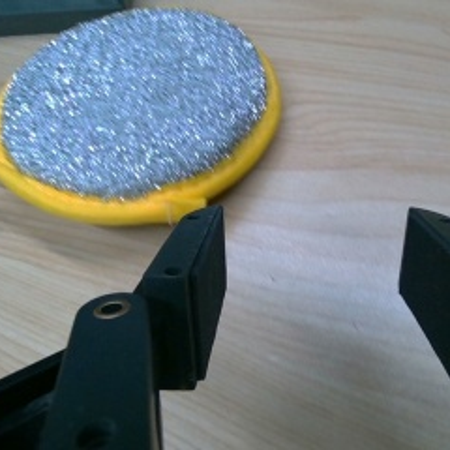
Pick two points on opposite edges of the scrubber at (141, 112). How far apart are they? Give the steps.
True size ≈ 11.2 cm
Opposite edges: (21, 196), (248, 39)
Size in pixels = √((248 - 21)² + (196 - 39)²) = 276 px
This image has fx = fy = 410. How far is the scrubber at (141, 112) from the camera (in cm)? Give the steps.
Distance from the camera = focal length × true size / size in pixels = 410 × 11.2 / 276 = 16.6 cm
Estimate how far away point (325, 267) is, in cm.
15.2
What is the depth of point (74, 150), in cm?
14.9
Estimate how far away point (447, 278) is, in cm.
8.3
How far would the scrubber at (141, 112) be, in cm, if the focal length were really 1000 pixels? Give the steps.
Distance from the camera = focal length × true size / size in pixels = 1000 × 11.2 / 276 = 40.6 cm
